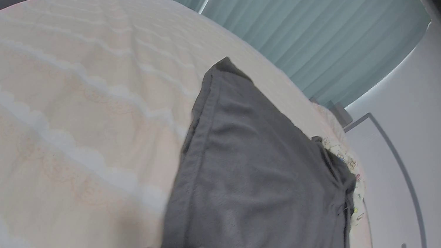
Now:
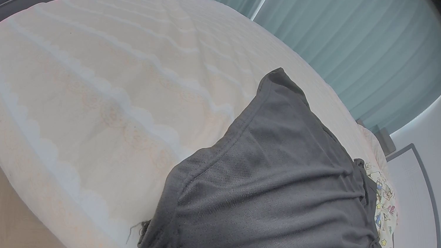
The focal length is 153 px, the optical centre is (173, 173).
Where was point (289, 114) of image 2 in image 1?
[236, 106]
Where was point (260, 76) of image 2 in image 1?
[204, 69]
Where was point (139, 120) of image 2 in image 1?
[59, 146]
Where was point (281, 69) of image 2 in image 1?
[227, 58]
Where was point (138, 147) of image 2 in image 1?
[59, 179]
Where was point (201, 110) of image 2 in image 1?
[131, 119]
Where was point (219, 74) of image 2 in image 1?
[154, 73]
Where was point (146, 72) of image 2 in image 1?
[69, 85]
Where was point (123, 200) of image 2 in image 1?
[52, 243]
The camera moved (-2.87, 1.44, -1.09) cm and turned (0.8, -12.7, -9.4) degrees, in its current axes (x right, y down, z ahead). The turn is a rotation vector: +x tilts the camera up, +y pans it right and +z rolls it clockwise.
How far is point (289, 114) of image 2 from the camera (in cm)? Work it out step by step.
In image 1: (236, 106)
Lens distortion: too large to triangulate
Depth by eye ≈ 19.8 cm
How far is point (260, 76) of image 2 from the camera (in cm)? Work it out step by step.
In image 1: (204, 69)
Lens distortion: too large to triangulate
Depth by eye ≈ 23.7 cm
